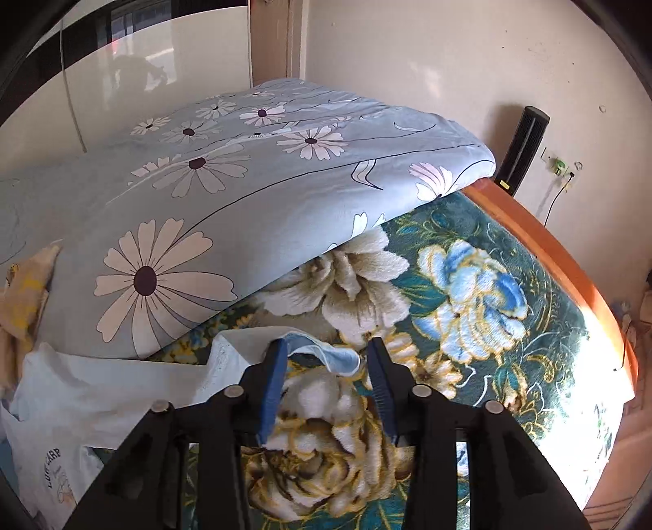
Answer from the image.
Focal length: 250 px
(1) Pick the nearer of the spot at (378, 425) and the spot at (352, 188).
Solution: Looking at the spot at (378, 425) and the spot at (352, 188), what sits nearer the lens is the spot at (378, 425).
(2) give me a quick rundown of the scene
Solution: A bed with a green sheet printed with big flowers is partly covered by a grey-blue quilt with white daisies. A white garment lies on the near side, in front of a black gripper. Behind the bed are a pale wall and a glossy cream and black cabinet.
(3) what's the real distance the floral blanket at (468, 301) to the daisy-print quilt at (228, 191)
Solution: Between the floral blanket at (468, 301) and the daisy-print quilt at (228, 191), the distance is 39.1 centimeters.
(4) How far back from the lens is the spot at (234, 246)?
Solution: Looking through the camera, the spot at (234, 246) is about 28.6 centimeters away.
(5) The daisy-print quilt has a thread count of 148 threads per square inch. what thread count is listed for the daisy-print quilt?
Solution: 148 threads per square inch
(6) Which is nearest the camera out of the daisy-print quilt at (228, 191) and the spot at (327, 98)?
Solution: From the camera's viewpoint, the closer of the daisy-print quilt at (228, 191) and the spot at (327, 98) is the daisy-print quilt at (228, 191).
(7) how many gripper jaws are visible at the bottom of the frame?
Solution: There are two gripper jaws visible.
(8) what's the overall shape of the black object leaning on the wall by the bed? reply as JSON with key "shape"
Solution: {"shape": "long narrow bar"}
